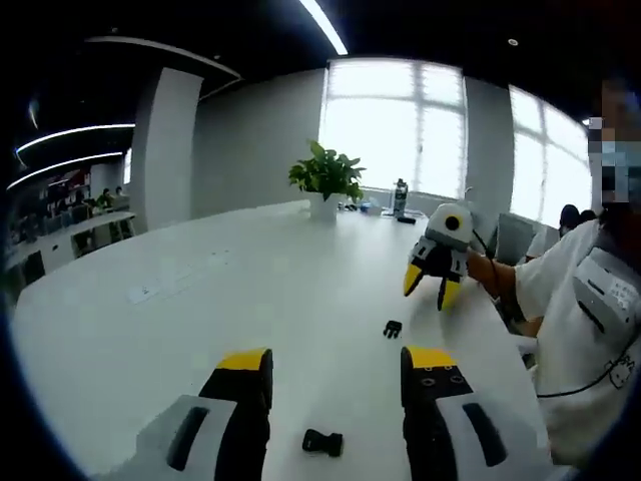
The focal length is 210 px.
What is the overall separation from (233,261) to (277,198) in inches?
92.19

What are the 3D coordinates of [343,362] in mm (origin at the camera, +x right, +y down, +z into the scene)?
(14, 120, 211)

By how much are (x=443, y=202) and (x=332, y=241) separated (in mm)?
1940

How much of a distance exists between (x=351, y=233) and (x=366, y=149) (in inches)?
73.29

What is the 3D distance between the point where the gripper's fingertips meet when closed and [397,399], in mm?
117

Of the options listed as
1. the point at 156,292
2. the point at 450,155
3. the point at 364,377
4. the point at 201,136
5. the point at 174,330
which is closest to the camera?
the point at 364,377

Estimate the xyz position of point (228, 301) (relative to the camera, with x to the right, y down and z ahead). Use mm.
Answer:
(-161, 76, 303)

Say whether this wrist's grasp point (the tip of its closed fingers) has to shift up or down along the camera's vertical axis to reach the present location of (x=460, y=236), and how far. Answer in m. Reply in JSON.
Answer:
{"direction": "up", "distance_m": 0.076}

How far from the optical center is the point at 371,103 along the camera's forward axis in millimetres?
2012

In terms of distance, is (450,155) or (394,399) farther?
(450,155)

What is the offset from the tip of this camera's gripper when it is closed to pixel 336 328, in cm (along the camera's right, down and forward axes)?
(1.0, 4.9, 14.3)

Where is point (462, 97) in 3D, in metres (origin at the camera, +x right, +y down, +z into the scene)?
(1.542, -1.815, 1.616)

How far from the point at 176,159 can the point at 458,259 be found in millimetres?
3081

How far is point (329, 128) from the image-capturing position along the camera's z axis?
7.447 feet

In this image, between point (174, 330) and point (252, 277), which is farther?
point (252, 277)

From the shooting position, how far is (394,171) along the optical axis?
7.179 feet

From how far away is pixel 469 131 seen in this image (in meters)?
1.703

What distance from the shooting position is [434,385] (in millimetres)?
68

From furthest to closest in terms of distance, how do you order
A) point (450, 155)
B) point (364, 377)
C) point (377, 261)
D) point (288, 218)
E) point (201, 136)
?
1. point (201, 136)
2. point (450, 155)
3. point (288, 218)
4. point (377, 261)
5. point (364, 377)

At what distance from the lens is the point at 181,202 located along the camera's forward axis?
7.641 feet

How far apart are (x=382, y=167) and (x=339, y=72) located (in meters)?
1.434

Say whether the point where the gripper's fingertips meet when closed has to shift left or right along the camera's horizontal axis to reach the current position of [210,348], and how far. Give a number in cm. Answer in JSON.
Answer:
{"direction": "left", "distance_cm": 13.9}

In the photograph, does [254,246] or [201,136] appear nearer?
[254,246]

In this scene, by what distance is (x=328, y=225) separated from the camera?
2.845 feet

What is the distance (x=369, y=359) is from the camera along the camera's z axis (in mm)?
216

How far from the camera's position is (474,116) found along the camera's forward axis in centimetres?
161.6

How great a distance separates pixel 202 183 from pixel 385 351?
3819 mm
